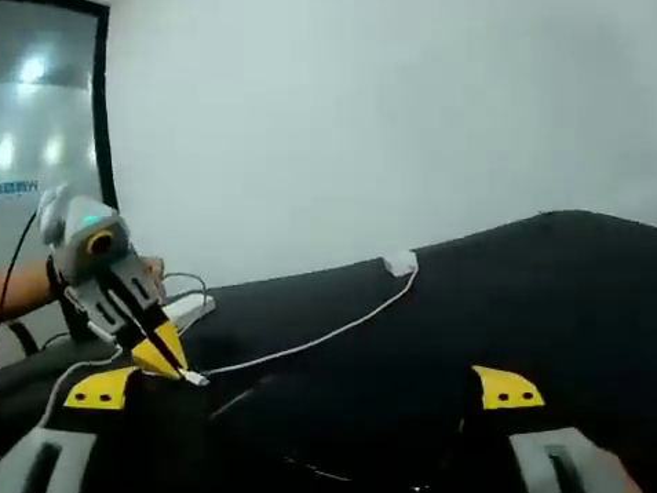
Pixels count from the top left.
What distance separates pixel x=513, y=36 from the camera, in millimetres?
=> 415 mm
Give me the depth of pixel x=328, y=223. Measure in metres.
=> 0.661 m
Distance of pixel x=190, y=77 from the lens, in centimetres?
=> 69.8 cm
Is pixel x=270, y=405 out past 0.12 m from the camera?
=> Yes
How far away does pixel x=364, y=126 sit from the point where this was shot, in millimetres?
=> 584 mm
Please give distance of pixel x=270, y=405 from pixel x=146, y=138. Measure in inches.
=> 38.6 in
